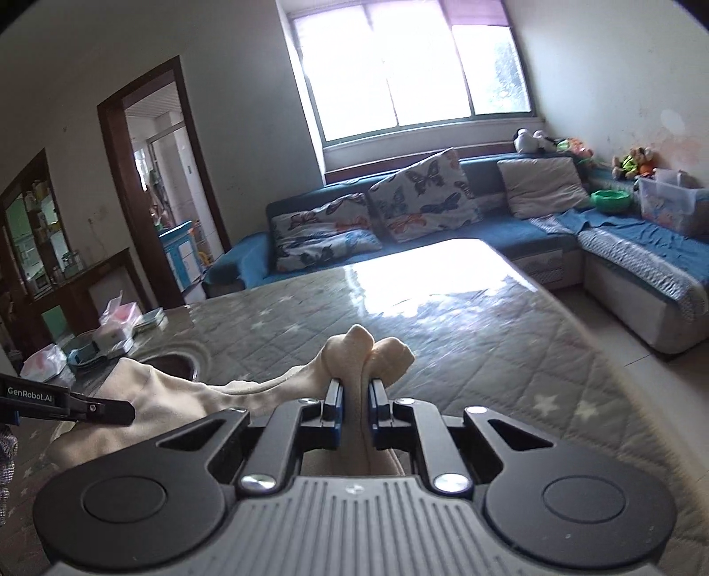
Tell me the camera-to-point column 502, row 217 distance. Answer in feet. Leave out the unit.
6.1
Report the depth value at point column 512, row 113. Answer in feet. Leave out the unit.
8.0
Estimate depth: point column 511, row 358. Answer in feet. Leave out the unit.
1.0
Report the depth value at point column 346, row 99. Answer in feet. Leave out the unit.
8.2
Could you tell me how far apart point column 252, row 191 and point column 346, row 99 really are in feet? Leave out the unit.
4.1
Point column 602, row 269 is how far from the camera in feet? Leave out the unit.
4.1
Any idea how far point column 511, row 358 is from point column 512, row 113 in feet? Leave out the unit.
10.3
